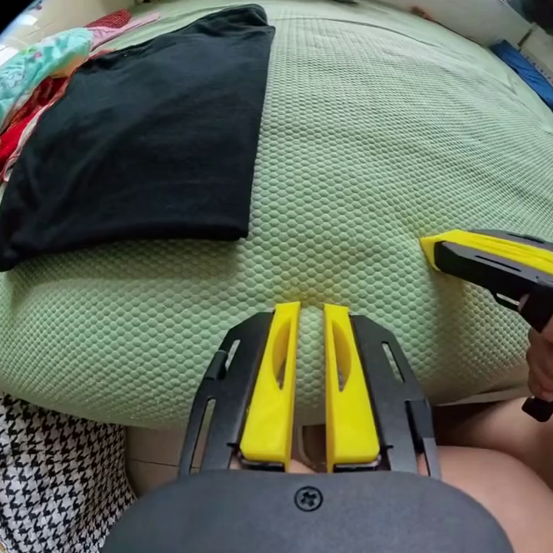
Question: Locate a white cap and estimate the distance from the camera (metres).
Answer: No white cap visible.

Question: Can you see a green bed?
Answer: Yes.

